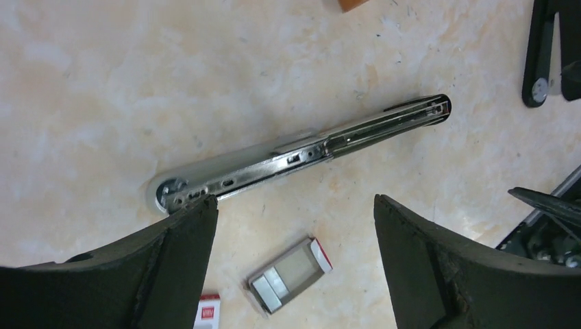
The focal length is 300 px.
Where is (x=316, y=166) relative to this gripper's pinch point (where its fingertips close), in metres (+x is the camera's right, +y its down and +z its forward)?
(0.020, -0.018, 0.128)

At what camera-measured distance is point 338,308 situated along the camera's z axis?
30.5 centimetres

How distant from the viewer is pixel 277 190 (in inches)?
10.51

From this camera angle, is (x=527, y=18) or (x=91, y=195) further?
(x=527, y=18)

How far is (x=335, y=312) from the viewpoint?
304 mm

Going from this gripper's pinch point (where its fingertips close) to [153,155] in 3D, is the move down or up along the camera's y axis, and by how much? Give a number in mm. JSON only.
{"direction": "up", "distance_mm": 27}

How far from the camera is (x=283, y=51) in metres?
0.254

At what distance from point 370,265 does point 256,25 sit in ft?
0.845

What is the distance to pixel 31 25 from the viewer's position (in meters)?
0.194

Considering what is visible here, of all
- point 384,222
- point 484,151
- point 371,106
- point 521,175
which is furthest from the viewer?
point 521,175

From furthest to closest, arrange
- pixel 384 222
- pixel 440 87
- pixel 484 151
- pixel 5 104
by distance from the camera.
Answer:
pixel 484 151, pixel 440 87, pixel 5 104, pixel 384 222

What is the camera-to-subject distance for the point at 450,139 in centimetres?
33.1

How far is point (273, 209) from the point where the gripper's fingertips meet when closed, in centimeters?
12.2

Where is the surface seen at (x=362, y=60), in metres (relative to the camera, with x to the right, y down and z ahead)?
(0.064, -0.099, 0.282)

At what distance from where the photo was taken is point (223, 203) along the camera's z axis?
251mm

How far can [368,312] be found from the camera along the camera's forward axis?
319 mm

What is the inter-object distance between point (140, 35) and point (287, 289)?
247 mm

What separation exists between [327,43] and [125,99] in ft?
0.569

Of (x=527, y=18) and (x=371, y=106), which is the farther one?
(x=527, y=18)

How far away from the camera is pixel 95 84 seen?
0.210 m

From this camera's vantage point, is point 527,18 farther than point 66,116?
Yes

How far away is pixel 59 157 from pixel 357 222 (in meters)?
0.256

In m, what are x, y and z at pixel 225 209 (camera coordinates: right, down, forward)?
(-0.060, 0.038, 0.252)

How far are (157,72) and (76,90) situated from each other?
0.055 meters

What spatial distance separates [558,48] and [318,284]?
0.397 m

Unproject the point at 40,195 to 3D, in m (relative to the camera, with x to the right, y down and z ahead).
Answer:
(-0.179, 0.021, 0.206)

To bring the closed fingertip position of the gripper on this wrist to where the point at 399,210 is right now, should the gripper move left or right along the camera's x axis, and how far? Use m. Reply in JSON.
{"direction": "right", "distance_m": 0.042}
